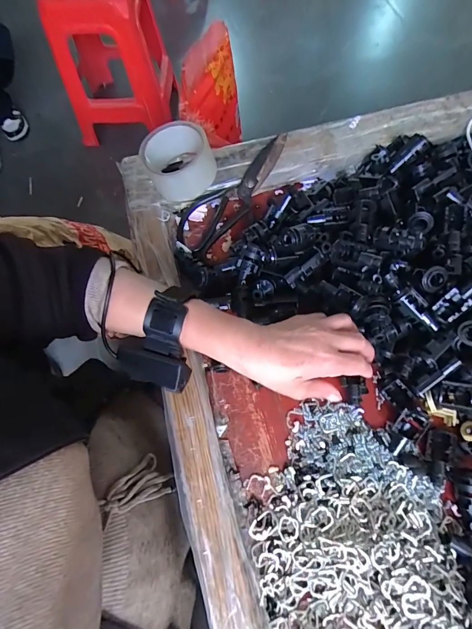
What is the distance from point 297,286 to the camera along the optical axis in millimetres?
392

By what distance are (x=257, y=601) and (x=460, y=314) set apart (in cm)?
33.2

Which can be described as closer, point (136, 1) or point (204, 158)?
point (204, 158)

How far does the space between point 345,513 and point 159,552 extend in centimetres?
18.1

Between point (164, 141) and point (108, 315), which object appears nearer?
point (108, 315)

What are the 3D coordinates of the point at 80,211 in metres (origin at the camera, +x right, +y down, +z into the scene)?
(-0.655, -0.433, 1.444)

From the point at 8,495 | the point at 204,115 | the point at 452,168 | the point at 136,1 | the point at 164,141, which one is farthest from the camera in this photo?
the point at 136,1

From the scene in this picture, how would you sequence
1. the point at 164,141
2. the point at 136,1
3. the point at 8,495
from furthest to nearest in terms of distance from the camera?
the point at 136,1
the point at 164,141
the point at 8,495

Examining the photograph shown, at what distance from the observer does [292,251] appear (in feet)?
1.333

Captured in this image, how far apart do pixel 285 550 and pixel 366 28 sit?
102.87 inches

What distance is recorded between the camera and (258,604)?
309 mm

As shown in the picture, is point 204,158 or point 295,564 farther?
point 204,158

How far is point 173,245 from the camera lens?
1.477 ft

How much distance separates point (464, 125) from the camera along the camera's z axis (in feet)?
1.559

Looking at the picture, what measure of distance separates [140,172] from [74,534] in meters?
0.426

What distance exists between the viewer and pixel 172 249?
437 millimetres

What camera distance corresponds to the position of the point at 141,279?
327 mm

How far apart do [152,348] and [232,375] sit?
0.108m

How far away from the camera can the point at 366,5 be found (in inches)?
80.72

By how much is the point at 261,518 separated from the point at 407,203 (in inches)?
15.57

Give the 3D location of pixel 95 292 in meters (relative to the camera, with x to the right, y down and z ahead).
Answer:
(-0.123, -0.019, 0.300)

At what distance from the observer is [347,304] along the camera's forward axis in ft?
1.207

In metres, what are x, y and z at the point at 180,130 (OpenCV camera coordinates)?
(-0.070, -0.233, 0.434)
